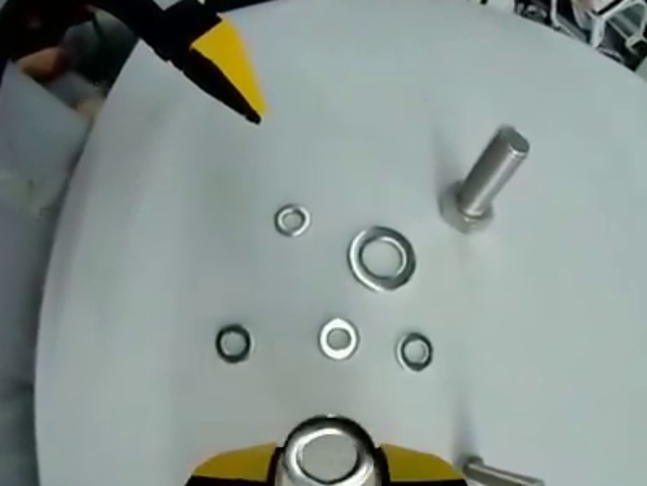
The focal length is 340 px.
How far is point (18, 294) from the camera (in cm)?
17.2
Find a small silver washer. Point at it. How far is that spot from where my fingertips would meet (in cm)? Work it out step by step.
Where the fingertips would meet: pixel (321, 454), depth ≈ 12.5 cm
Small silver washer: pixel (338, 324), depth ≈ 16.1 cm
Forward = object depth - fingertip depth = 16.1 - 12.5 = 3.6 cm
Right of the fingertips ≈ 0.9 cm
Down from the fingertips ≈ -4.9 cm
Straight-line distance = sqrt(forward^2 + right^2 + down^2) = sqrt(3.6^2 + 0.9^2 + (-4.9)^2) = 6.1 cm
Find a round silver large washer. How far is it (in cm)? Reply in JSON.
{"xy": [371, 235], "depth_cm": 17.7}
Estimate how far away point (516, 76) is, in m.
0.241
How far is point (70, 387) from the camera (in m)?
0.147
